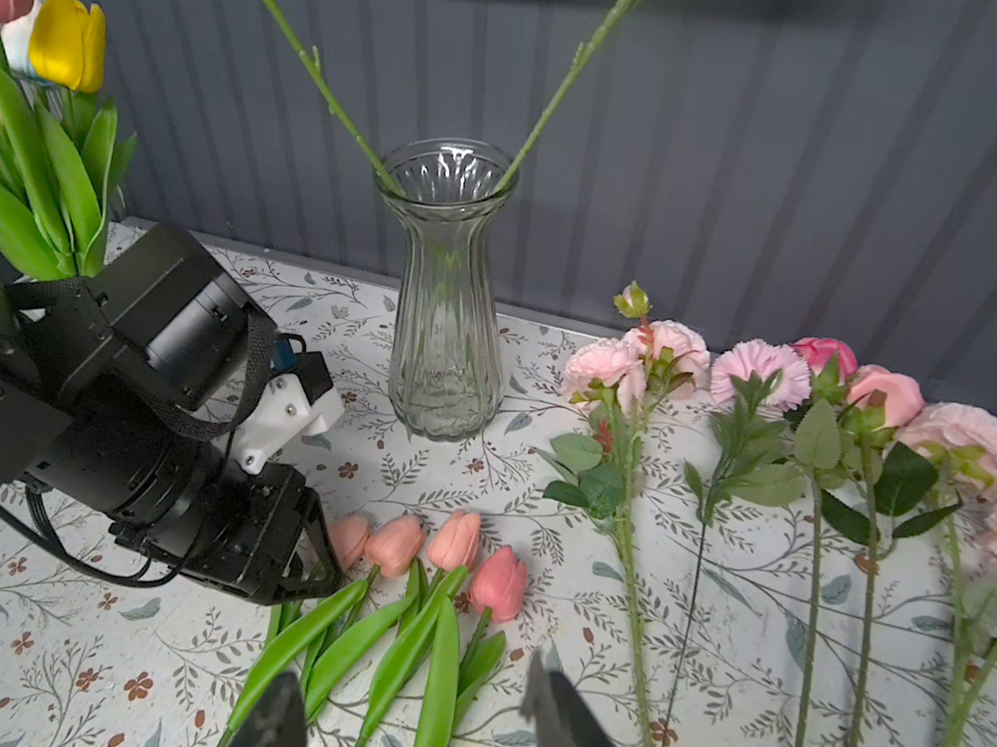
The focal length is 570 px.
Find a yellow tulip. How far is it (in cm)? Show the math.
Pixel: (71, 32)
Endpoints: (58, 82), (84, 5)
Apparent size = √((84 − 58)² + (82 − 5)²) = 81 px
Physical size ≈ 4.1 cm
Distance from the camera = focal length × physical size ÷ apparent size = 570 × 4.1 ÷ 81 = 28.9 cm
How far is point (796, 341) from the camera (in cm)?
54.5
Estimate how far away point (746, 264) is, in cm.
51.9
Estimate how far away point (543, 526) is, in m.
0.450
